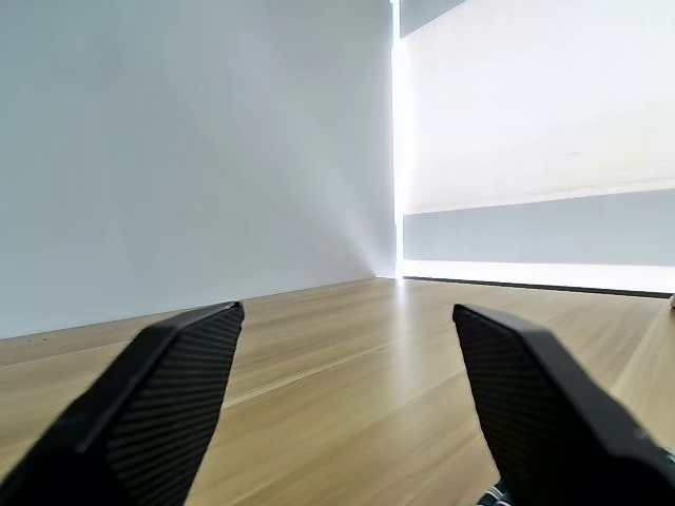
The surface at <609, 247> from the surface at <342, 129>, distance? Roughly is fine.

27in

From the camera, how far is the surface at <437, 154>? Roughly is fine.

37in

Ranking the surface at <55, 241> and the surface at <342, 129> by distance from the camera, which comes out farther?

the surface at <342, 129>

